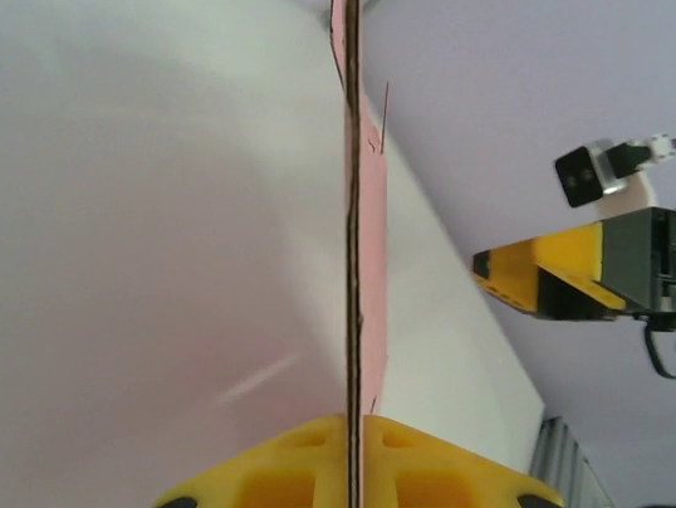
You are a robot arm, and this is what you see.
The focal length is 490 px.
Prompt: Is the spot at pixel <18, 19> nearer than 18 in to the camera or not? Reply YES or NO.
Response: YES.

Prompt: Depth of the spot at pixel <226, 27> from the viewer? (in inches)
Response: 20.7 in.

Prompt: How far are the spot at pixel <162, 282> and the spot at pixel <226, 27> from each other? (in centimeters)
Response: 34.5 cm.

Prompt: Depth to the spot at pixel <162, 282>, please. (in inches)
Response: 11.8 in.

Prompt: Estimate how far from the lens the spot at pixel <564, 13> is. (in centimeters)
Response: 63.5 cm.

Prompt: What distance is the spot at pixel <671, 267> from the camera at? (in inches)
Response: 10.7 in.

